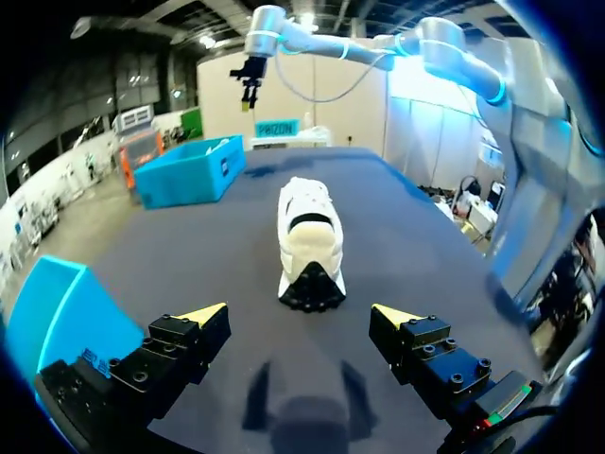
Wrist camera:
range to the spot at pixel (368, 94) = 1710 mm
estimated depth of the spot at pixel (258, 93) = 1998 mm
depth reading for the spot at pixel (273, 402) = 154 mm
3D dist the spot at pixel (273, 402) to the spot at pixel (186, 155) = 965 mm
spatial distance the spot at pixel (207, 272) to the spot at pixel (368, 94) = 2281 mm
